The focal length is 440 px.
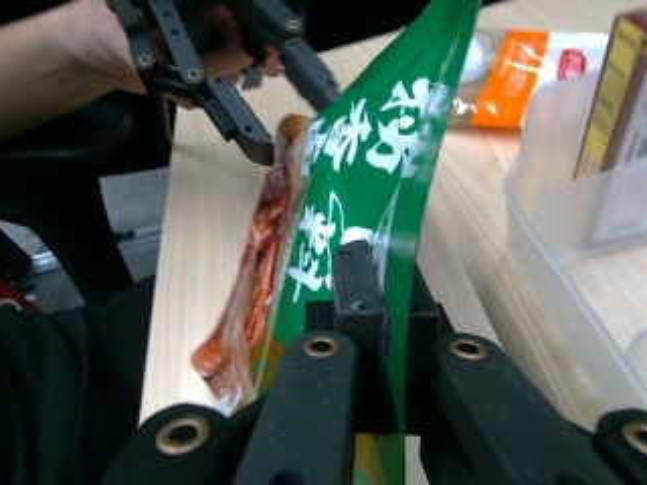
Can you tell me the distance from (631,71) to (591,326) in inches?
4.07

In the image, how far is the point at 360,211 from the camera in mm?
107

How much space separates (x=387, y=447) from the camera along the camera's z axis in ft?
0.250

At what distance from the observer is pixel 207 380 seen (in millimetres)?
239

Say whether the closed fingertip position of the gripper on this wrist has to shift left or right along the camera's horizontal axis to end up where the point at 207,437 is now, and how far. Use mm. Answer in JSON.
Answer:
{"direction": "left", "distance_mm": 24}

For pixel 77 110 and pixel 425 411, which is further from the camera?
pixel 77 110

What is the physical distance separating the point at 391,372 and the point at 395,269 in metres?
0.018

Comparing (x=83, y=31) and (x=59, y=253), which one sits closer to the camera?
(x=83, y=31)

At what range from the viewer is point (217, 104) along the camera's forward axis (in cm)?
19.5

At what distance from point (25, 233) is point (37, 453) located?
4.663 feet

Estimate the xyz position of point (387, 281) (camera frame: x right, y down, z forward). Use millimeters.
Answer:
(12, 7, 80)

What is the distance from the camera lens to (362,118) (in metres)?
0.114

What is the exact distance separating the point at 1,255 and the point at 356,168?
143.9cm

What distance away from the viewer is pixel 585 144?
0.218 m

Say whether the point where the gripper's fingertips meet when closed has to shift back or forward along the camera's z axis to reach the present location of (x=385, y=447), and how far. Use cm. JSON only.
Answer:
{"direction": "back", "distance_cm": 3.6}

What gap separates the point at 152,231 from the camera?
1.365m

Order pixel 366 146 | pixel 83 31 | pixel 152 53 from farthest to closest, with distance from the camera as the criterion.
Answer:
1. pixel 83 31
2. pixel 152 53
3. pixel 366 146

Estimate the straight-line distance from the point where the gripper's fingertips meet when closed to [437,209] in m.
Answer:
0.201

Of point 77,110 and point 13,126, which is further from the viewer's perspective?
point 77,110

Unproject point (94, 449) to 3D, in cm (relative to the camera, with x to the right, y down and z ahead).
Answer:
(-15.4, 14.0, 29.5)

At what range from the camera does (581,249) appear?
0.796 feet

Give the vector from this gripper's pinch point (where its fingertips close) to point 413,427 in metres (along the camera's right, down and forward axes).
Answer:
(0.007, 0.026, -0.035)

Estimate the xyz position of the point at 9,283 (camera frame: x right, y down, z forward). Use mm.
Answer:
(-890, 117, 1239)

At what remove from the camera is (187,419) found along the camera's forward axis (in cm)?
5.8

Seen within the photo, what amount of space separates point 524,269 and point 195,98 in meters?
0.193

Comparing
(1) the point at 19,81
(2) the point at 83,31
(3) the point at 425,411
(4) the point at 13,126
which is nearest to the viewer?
(3) the point at 425,411

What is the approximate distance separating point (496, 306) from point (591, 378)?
0.185 feet
